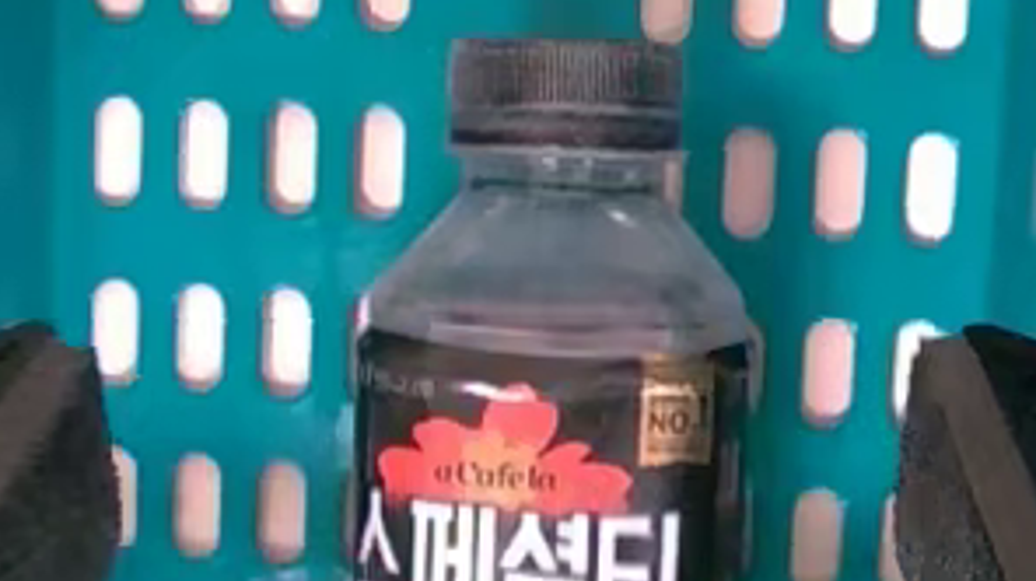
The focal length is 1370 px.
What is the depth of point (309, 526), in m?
0.283
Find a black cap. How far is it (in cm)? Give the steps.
Location: (603, 96)
Opposite edges: (449, 94), (680, 94)
Apparent size = 680 - 449 = 231 px
Physical size ≈ 3.8 cm
Distance = focal length × physical size / apparent size = 1370 × 3.8 / 231 = 22.5 cm
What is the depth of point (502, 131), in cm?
21.9
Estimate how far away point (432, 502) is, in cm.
21.0
